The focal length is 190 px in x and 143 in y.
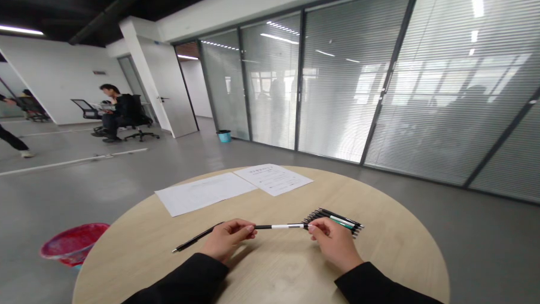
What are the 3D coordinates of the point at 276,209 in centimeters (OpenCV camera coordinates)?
(1.9, 23.6, 56.3)

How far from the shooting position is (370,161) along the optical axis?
2.564 meters

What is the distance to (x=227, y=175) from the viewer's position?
2.719 feet

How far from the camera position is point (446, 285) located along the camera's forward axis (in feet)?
0.944

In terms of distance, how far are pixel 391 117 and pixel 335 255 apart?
187.36 inches

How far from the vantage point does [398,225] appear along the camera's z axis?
18.21 inches

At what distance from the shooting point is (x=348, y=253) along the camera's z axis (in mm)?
302

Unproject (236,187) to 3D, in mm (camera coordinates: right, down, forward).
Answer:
(-125, 177, 708)

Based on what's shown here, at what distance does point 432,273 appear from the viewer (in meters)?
0.314

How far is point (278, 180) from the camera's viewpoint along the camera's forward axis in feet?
2.501

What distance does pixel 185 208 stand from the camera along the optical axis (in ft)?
1.873

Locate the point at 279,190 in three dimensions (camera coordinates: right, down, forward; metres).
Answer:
(0.037, 0.189, 0.678)

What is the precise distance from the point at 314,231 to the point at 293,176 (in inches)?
17.43

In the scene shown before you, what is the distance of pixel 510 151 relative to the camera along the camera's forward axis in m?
1.653
